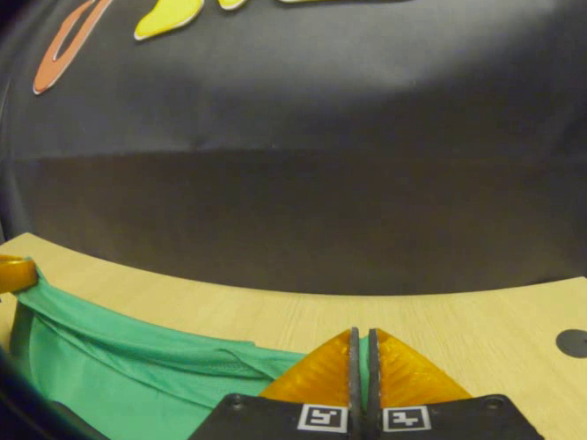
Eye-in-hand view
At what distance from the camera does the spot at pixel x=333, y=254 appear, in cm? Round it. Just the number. 29
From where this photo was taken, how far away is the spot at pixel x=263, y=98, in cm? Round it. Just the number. 23
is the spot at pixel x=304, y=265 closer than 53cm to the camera yes
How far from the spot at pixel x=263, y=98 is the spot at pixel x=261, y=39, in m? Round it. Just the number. 0.07
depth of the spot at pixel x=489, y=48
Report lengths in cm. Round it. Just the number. 16
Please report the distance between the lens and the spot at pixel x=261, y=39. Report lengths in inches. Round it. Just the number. 8
